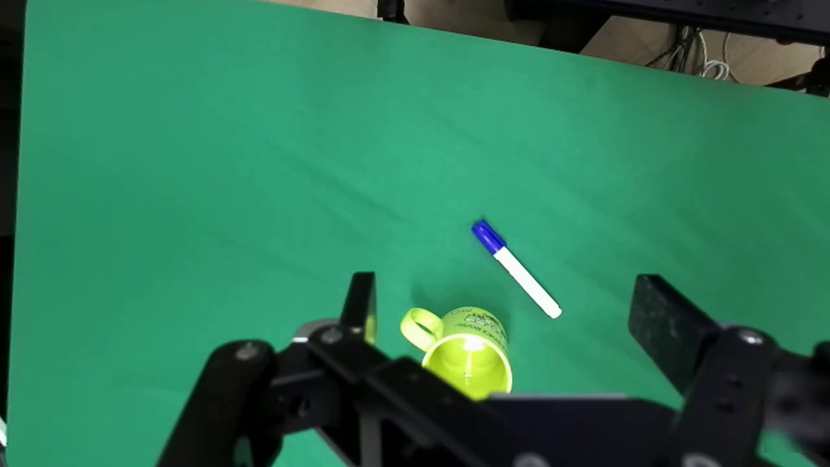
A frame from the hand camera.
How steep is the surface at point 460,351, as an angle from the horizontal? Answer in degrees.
7
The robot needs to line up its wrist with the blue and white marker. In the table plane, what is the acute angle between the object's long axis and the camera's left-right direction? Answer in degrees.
47
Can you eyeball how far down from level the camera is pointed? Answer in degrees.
77
